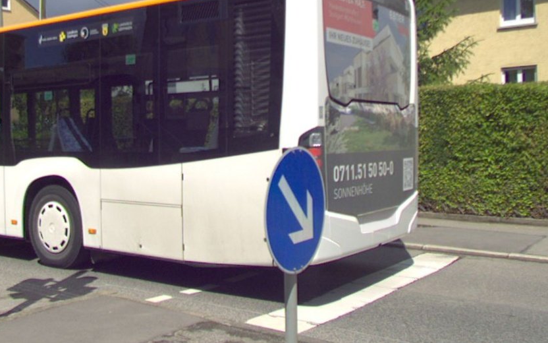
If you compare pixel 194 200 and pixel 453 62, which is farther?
pixel 453 62

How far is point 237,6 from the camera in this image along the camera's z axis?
229 inches

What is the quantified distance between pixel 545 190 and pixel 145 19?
6632mm

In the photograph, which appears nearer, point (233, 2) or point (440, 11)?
point (233, 2)

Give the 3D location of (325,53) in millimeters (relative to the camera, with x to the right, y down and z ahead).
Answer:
(404, -930, 5373)

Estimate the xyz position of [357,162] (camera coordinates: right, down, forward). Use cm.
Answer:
(64, -7, 531)

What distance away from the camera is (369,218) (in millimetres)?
5278

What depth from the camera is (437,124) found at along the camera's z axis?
6467mm

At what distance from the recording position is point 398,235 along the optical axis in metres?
5.72

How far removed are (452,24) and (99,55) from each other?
3719 mm

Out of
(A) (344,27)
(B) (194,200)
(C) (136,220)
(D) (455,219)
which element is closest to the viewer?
(A) (344,27)

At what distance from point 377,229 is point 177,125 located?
12.3 feet

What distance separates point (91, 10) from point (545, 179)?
6.93 metres

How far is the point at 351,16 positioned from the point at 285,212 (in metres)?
1.64

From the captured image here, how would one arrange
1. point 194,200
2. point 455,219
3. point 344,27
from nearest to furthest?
1. point 344,27
2. point 194,200
3. point 455,219

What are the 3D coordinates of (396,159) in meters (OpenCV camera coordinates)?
(0.99, -0.10, 5.63)

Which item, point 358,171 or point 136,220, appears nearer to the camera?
point 358,171

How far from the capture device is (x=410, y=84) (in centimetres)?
594

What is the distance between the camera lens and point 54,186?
7210 millimetres

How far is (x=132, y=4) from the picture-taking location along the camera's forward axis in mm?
6613

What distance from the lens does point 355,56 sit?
5225mm

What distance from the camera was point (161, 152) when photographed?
7361 millimetres

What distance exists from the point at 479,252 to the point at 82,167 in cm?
481
